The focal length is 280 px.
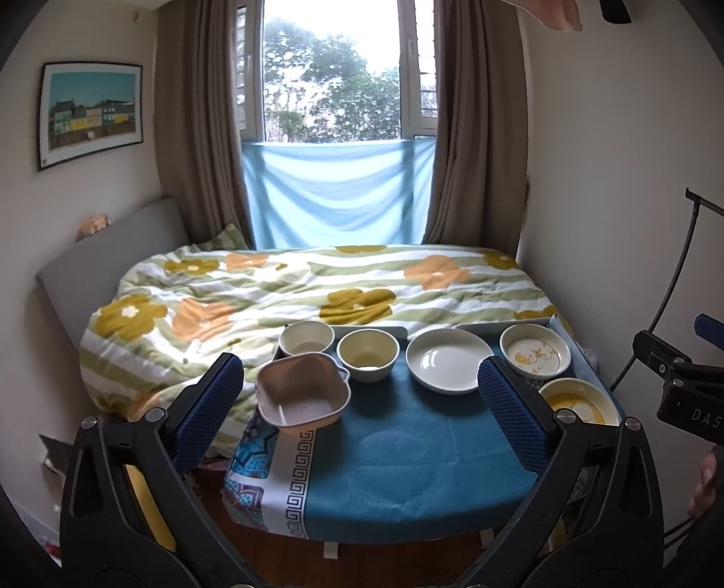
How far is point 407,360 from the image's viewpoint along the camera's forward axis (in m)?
0.507

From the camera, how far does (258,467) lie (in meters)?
0.327

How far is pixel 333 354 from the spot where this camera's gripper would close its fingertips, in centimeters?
45.5

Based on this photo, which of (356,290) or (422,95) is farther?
(422,95)

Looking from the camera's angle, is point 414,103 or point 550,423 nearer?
point 550,423

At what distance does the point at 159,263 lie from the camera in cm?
105.0

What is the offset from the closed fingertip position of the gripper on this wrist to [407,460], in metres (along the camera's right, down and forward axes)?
(0.067, 0.235, 0.214)

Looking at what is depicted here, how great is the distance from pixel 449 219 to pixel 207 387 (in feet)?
4.995

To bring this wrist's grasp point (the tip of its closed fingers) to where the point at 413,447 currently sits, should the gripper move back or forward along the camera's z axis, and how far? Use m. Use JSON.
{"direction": "forward", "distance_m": 0.234}

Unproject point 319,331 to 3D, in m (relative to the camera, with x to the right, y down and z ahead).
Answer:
(-0.090, 0.112, 0.571)

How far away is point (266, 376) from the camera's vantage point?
44.6 cm

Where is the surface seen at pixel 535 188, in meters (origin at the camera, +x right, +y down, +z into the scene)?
(0.908, -0.470, 1.213)

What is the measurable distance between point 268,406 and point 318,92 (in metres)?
1.626

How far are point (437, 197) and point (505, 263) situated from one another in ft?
1.664

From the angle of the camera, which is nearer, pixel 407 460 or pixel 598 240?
pixel 407 460

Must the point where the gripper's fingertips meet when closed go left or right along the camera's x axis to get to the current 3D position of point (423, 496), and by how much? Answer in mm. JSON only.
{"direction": "right", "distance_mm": 84}

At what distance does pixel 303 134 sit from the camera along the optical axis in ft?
4.849

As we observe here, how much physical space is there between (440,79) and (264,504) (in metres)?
1.693

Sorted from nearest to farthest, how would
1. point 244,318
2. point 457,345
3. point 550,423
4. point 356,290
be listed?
point 550,423
point 457,345
point 244,318
point 356,290

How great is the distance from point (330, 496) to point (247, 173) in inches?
67.00

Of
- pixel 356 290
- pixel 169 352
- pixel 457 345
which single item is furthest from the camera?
pixel 356 290

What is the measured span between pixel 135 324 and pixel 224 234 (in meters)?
0.959

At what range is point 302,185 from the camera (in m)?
1.585

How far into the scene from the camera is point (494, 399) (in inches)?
3.65

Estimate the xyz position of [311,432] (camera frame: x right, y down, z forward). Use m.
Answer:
(-0.083, 0.247, 0.392)

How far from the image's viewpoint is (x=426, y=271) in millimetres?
1222

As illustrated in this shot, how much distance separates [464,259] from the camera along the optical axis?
1270 millimetres
